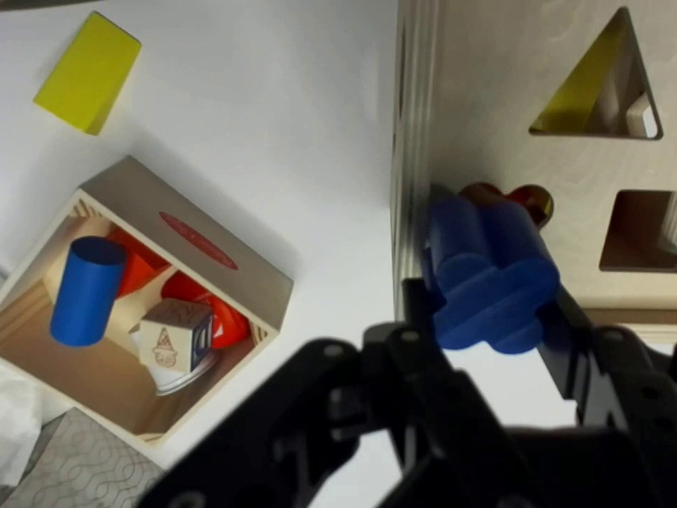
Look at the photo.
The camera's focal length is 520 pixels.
Would a gripper nudging the tan wooden crate seen at (94,375) straight to the image's vertical midline push it right or left? Format: JSON -> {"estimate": "right"}
If you swept your eyes up from the bottom edge of the picture, which of the blue cylinder seen at (96,256) or the block seen at (84,83) would you come to first? Format: JSON -> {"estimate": "the blue cylinder"}
Keeping the red oval label seen at (191,235) visible while masking the block seen at (84,83), from which side of the image should a card slide in: left or right? Format: JSON -> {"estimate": "left"}
From the camera's angle, does the red oval label seen at (191,235) head right if it's pushed at the block seen at (84,83)? Format: JSON -> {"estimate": "no"}
